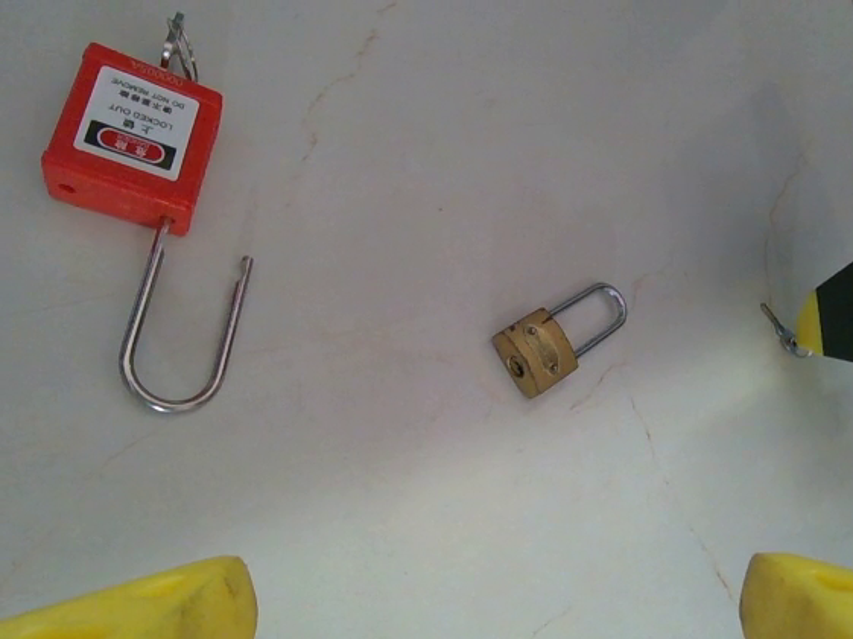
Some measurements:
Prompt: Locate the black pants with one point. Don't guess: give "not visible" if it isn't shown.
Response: not visible

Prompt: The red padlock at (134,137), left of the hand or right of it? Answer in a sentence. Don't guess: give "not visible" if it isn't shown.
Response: For alignment with the red padlock at (134,137), the direction of travel is left.

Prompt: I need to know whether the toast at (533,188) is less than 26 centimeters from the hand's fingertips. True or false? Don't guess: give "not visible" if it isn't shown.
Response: not visible

